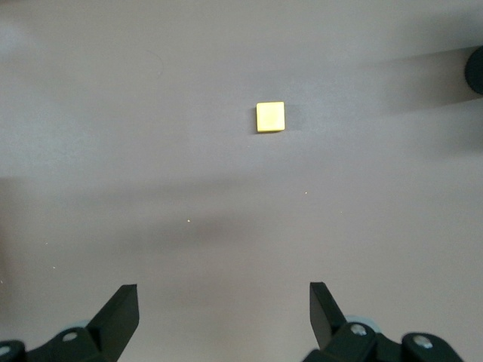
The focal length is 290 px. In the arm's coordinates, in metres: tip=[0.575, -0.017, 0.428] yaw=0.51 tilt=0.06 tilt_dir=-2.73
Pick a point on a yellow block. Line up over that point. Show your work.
Yellow block: at (270, 112)
Spot straight below the gripper: (248, 188)
Gap right in the picture ≈ 0.044 m
Gap up in the picture ≈ 0.144 m
Picture right, in the arm's axes = (cos(yaw), sin(yaw)) = (cos(0.51), sin(0.51)) = (0.873, 0.488)
Picture up, in the arm's axes = (-sin(yaw), cos(yaw)) = (-0.488, 0.873)
Move = gap right × picture right + gap up × picture up = 0.044 × (0.873, 0.488) + 0.144 × (-0.488, 0.873) = (-0.032, 0.147) m
Target = tip + move = (0.575, -0.017) + (-0.032, 0.147) = (0.543, 0.130) m
Length of the move = √((-0.032)² + 0.147²) = 0.150 m
Already lined up (within 0.02 m)? 0.150 ≥ 0.02, so no
